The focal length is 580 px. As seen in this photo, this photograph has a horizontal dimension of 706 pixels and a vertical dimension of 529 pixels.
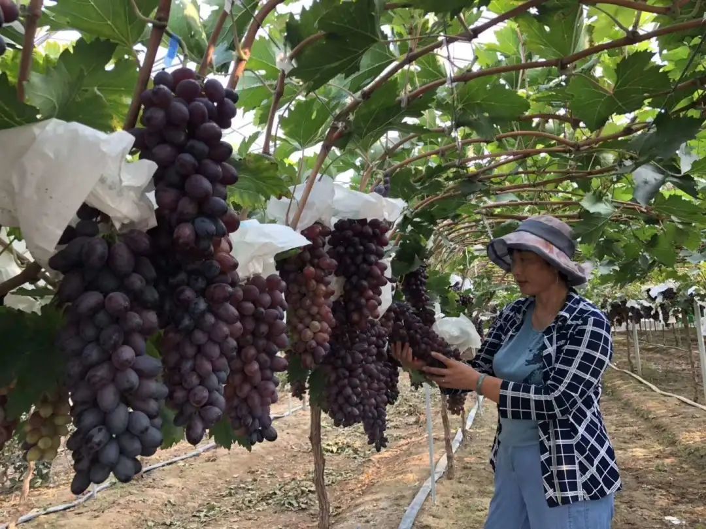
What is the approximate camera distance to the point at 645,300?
17.0m

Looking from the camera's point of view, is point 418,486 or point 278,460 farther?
point 278,460

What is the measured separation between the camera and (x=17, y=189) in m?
0.72

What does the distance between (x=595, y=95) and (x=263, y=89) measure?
3.59 feet

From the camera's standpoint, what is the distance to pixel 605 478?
2045 millimetres

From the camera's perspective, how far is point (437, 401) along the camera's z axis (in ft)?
39.9

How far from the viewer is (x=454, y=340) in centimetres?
352

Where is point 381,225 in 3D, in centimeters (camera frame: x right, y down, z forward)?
(8, -11, 169)

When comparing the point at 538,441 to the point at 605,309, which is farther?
the point at 605,309

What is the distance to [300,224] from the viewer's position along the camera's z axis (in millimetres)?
1459

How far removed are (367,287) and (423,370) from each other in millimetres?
784

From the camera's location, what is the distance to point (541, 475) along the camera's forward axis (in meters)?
2.11

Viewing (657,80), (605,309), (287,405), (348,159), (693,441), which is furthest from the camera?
(605,309)

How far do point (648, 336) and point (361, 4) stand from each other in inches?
1069

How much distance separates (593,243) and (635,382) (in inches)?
505

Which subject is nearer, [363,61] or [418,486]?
[363,61]

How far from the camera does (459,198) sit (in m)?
2.66

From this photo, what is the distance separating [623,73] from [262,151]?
1.18 meters

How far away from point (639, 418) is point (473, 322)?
453 centimetres

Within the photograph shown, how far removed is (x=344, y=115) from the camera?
1464 mm

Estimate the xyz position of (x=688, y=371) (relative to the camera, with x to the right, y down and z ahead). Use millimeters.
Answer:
(8906, 2841, 15406)

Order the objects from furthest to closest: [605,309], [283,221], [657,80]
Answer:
[605,309] > [657,80] > [283,221]

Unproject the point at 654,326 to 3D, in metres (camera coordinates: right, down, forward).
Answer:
(14.10, 2.92, 27.09)
